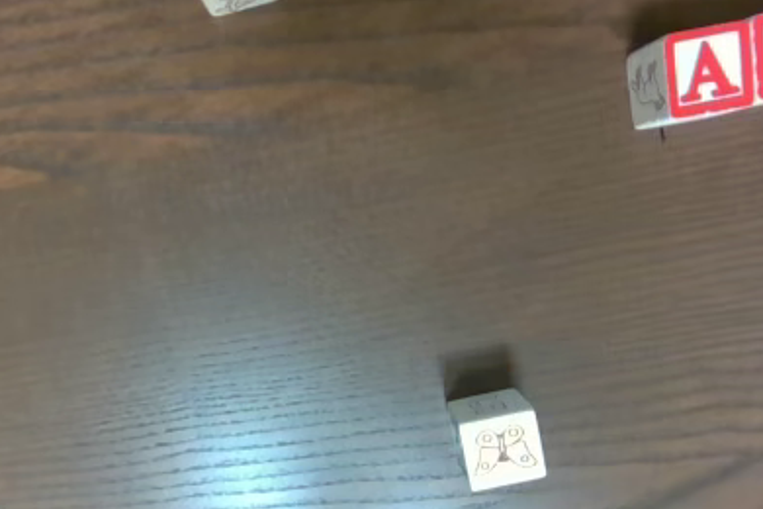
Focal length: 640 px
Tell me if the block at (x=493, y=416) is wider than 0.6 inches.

yep

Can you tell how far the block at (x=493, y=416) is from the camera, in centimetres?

approx. 24.7 centimetres

